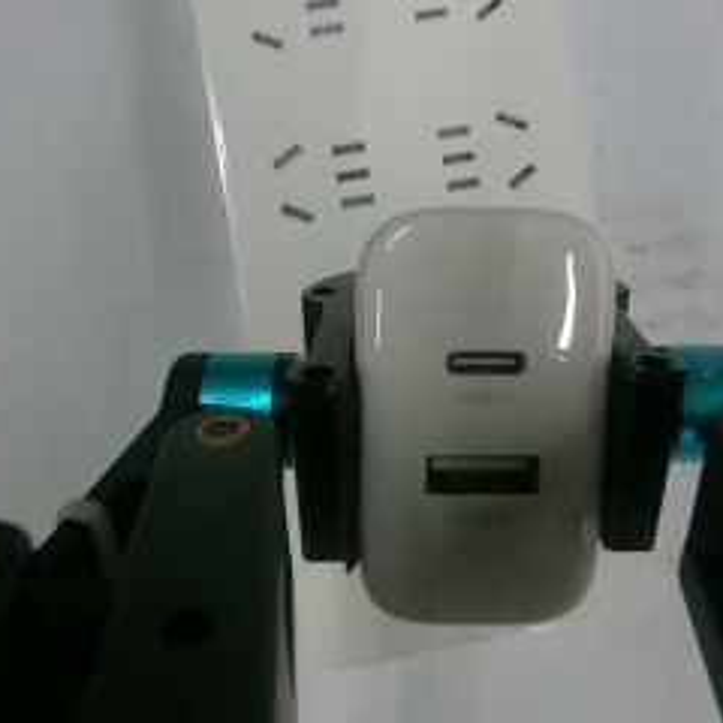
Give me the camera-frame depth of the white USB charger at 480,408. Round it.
9 cm
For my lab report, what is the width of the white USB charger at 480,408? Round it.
3 cm
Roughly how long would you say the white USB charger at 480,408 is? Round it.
6 cm
